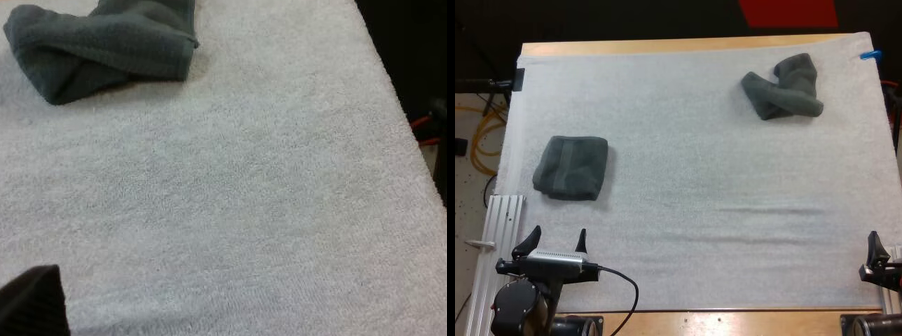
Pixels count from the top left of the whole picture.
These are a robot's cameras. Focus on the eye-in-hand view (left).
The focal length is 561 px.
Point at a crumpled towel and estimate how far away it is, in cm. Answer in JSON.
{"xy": [101, 36], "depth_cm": 48.8}
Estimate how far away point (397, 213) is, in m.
0.388
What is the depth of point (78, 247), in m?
0.406
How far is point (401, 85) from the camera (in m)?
1.166
